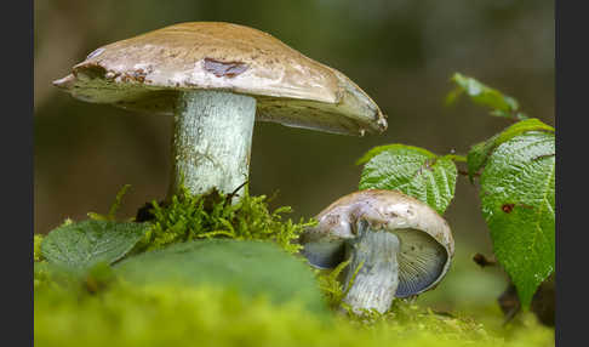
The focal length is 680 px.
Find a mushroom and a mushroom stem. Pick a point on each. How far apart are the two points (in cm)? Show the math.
Mushroom: pixel (221, 95), depth ≈ 22.4 cm
Mushroom stem: pixel (211, 141), depth ≈ 22.6 cm
Offset across the image ≈ 1.6 cm
Depth offset = 22.6 - 22.4 = 0.2 cm
Distance = √(offset across the image² + depth offset²) = √(1.6² + 0.2²) = 1.6 cm
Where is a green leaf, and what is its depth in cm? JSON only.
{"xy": [227, 268], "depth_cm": 15.0}
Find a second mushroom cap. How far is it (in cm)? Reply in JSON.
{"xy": [384, 218], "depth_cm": 20.5}
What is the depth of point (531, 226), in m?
0.198
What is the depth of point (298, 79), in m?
0.196
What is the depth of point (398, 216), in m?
0.205
